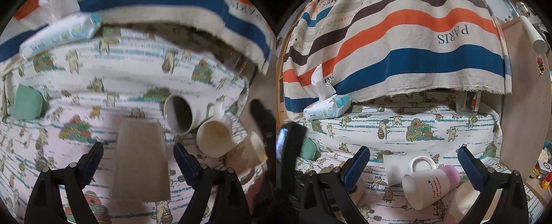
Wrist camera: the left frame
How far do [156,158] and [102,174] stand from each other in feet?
0.306

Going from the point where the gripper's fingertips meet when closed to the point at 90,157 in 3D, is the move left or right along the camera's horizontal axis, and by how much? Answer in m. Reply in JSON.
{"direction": "left", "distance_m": 0.040}

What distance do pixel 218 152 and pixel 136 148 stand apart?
0.168 metres

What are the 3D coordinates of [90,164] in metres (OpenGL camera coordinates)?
(-0.039, -0.041, -0.077)

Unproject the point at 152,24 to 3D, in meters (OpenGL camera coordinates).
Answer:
(0.049, 0.297, -0.250)

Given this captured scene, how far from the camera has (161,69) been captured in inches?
8.01

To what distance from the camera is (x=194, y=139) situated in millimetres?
208

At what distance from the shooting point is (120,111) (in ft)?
0.784

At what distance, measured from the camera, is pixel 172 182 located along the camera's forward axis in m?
0.145

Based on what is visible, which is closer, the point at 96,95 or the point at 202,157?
the point at 202,157

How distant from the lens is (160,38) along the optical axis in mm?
230

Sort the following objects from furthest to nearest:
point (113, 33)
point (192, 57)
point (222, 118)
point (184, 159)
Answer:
point (113, 33), point (192, 57), point (222, 118), point (184, 159)

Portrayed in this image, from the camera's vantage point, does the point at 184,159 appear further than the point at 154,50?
No

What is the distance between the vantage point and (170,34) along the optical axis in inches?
10.34

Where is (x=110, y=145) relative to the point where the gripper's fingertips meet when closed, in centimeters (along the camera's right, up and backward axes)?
(-4.8, -2.0, -5.2)

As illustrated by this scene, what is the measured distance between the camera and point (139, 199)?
7.9cm

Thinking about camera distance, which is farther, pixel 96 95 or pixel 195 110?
pixel 96 95

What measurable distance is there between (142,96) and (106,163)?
18.7cm

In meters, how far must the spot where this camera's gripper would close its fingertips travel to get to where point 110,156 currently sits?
0.070

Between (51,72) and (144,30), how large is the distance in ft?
0.919

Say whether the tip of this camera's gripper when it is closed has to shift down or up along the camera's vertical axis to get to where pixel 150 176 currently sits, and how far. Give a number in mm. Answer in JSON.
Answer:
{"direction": "down", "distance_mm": 31}

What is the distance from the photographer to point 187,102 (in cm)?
16.8

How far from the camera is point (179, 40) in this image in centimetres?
24.9

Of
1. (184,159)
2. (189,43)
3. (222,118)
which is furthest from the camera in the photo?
(189,43)

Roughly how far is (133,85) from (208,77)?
200 mm

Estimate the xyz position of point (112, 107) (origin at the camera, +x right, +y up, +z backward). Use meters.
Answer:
(-0.060, 0.018, -0.246)

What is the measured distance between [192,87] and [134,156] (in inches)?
8.81
